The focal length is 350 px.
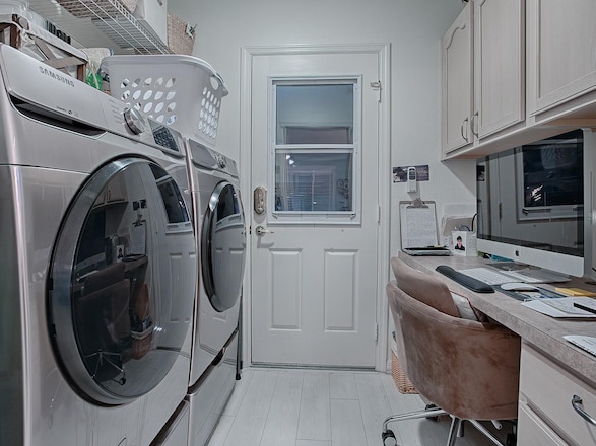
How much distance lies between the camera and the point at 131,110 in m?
0.89

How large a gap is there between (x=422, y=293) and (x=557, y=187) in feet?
2.19

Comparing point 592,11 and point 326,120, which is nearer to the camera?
point 592,11

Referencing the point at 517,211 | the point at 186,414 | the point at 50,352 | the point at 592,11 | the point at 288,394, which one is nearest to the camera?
the point at 50,352

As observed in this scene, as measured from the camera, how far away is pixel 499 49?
5.10 feet

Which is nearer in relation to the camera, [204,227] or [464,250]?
[204,227]

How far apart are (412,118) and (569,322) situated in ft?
5.52

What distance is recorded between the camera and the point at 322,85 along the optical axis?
2.34 meters

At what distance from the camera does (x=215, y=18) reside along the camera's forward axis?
7.68ft

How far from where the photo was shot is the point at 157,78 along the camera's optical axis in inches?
57.4

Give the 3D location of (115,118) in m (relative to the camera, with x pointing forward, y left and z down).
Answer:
(0.82, 0.42, -0.24)

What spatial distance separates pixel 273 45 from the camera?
7.58 feet

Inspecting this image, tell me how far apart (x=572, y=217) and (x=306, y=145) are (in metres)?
1.52

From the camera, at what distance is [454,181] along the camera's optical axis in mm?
2295

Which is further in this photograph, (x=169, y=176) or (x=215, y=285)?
(x=215, y=285)

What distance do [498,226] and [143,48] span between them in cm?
217

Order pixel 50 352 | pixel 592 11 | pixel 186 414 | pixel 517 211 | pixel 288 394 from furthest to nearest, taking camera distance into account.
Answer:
pixel 288 394
pixel 517 211
pixel 186 414
pixel 592 11
pixel 50 352

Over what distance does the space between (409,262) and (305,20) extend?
1.69 metres

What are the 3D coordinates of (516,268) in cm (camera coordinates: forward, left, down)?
(169, -105, 22)

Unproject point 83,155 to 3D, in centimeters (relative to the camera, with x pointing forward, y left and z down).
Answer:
(68, 41, -13)

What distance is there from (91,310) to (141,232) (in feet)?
0.71

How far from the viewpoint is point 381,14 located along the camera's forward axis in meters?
2.26

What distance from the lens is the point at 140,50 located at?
208 centimetres
